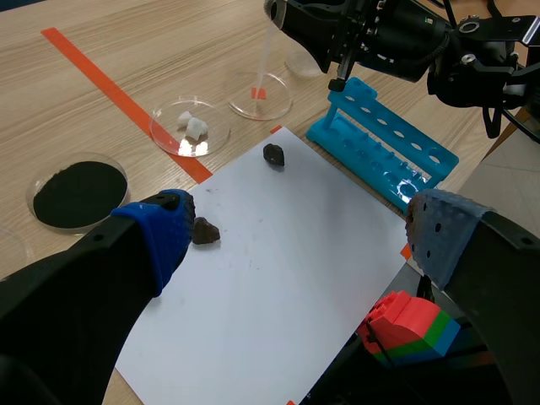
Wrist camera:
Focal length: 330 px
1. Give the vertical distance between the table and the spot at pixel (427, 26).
6.4 inches
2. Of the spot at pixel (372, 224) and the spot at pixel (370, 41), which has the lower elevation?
the spot at pixel (372, 224)
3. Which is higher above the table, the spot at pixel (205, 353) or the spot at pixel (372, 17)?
the spot at pixel (372, 17)
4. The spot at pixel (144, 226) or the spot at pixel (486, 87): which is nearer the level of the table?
the spot at pixel (486, 87)
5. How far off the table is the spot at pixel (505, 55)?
6.4 inches
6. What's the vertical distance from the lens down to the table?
11.7 inches
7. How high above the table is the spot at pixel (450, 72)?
5.5 inches
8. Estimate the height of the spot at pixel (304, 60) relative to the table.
0.8 inches
